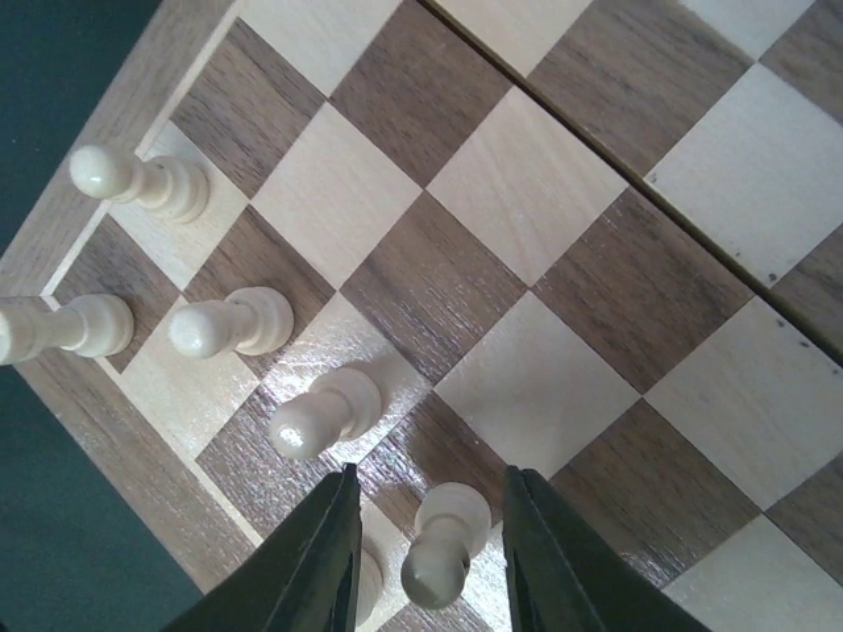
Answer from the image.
camera to the pale beige pawn located at (167, 184) distance pls
No need to be exact. Reply in plain English. Estimated at 11 cm.
Looking at the image, how far left or right of the fingertips is the pale beige pawn located at (167, 184)? No need to be exact. Reply in plain English. I'd say 6 cm left.
